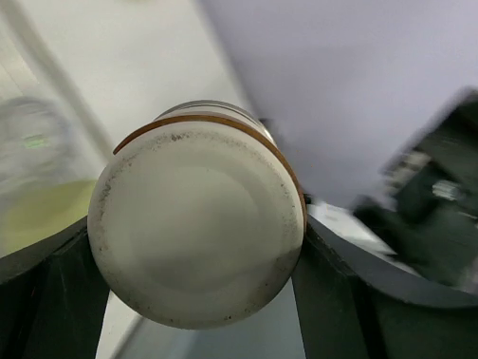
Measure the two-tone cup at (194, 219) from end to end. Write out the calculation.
True span ≈ 6.6 cm
Opposite edges: (139, 129), (253, 313)
Span in the image = sqrt((253 - 139)^2 + (313 - 129)^2) = 216 px
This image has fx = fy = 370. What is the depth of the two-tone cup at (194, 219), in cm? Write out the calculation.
Depth = focal length * true span / span in the image = 370 * 6.6 / 216 = 11.3 cm
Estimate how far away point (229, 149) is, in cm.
10.5
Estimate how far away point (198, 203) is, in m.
0.11
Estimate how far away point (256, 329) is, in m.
0.67
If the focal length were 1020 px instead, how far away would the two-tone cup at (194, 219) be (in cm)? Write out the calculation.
Depth = focal length * true span / span in the image = 1020 * 6.6 / 216 = 31.2 cm
